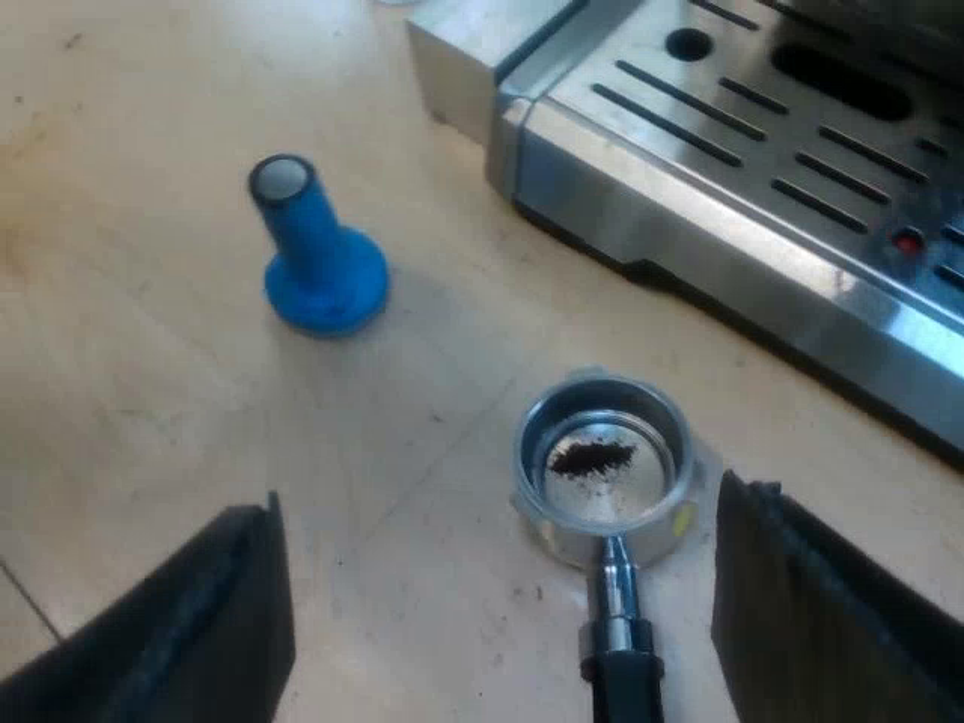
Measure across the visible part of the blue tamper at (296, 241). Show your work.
Real size: about 7.4 cm
Edges: (247, 181), (365, 326)
Apparent size = sqrt((365 - 247)^2 + (326 - 181)^2) = 187 px
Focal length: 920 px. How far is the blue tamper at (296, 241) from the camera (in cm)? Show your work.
Depth = focal length * real size / apparent size = 920 * 7.4 / 187 = 36.4 cm
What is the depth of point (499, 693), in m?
0.299
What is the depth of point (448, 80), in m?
0.399
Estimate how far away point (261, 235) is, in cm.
40.7
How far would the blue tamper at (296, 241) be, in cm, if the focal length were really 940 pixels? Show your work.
Depth = focal length * real size / apparent size = 940 * 7.4 / 187 = 37.2 cm
